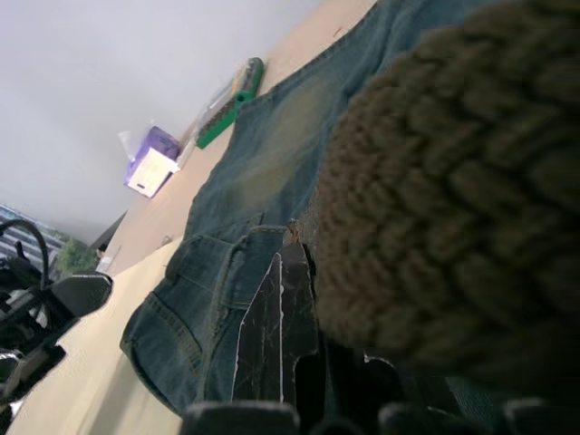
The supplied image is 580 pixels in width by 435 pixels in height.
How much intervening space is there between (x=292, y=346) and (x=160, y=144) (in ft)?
2.32

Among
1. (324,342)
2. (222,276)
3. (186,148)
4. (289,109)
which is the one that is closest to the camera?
(324,342)

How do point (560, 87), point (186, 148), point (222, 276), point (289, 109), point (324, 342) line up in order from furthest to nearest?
1. point (186, 148)
2. point (289, 109)
3. point (222, 276)
4. point (324, 342)
5. point (560, 87)

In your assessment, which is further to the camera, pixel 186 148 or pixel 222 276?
pixel 186 148

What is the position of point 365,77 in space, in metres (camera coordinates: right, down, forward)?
(0.057, -0.110, 0.271)

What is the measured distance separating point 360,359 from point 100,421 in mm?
369

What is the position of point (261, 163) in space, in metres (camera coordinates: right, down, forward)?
(-0.031, -0.059, 0.372)

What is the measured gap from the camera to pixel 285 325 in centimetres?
6.3

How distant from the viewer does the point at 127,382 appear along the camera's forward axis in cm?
33.8

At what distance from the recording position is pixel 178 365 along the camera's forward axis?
25.5 centimetres

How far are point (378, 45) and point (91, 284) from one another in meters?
0.28

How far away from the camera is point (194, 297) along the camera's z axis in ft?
0.97

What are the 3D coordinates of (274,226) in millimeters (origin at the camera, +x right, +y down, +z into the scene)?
(-12, 4, 254)

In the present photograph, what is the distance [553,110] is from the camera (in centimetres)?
4.2

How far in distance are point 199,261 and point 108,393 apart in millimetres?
172

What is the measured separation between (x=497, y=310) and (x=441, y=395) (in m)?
0.03

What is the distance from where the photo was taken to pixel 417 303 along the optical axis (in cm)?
5.1

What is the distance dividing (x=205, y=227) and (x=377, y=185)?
34.5cm

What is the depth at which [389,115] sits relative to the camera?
0.06 metres

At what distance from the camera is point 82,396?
396 mm

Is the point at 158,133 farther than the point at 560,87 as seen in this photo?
Yes

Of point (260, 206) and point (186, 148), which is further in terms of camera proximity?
point (186, 148)

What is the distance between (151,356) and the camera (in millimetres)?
287
